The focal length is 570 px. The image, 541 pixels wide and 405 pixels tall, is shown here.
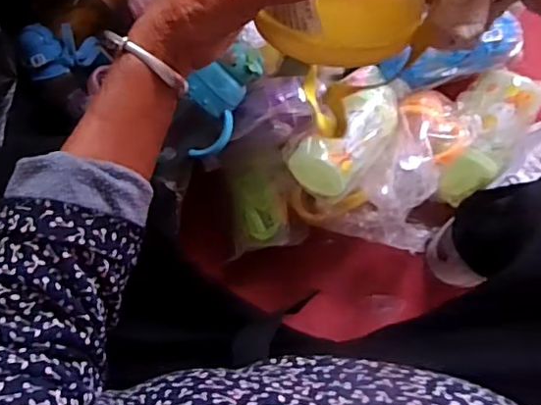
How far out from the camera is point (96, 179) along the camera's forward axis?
12.06 inches

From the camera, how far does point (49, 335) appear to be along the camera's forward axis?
0.953 feet

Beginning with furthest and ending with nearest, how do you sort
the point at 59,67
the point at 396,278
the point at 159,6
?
the point at 396,278
the point at 59,67
the point at 159,6

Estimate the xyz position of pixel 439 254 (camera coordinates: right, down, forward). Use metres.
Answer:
(0.200, 0.062, 0.797)

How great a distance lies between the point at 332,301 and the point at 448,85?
31.6 cm

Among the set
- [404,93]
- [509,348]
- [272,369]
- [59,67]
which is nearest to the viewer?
[272,369]

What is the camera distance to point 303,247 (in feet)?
2.690

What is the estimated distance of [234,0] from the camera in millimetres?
299

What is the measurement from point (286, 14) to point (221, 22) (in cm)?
3.6

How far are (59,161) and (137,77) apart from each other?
66 mm

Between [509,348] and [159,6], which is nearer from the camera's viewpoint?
[159,6]

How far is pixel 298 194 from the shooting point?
77.0cm

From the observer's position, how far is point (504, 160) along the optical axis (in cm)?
78.5

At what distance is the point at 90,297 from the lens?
309 millimetres

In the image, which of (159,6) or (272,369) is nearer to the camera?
(159,6)

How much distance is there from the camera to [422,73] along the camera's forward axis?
755 mm

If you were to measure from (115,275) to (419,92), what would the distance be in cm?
55.7

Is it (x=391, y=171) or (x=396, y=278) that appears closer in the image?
(x=391, y=171)

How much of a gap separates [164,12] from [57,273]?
0.156m

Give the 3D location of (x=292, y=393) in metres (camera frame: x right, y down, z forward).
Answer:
(0.008, 0.098, 0.316)

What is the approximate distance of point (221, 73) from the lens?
0.645 m

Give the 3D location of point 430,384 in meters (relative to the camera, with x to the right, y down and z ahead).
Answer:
(0.078, 0.093, 0.334)

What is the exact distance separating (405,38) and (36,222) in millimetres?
227
